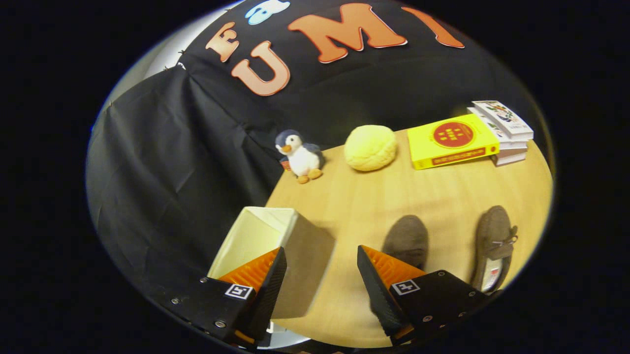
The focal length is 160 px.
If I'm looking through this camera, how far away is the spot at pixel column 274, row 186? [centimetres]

Around 105.6 centimetres.

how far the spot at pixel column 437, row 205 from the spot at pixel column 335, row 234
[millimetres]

Around 263 millimetres.

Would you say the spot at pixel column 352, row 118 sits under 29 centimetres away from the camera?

No.

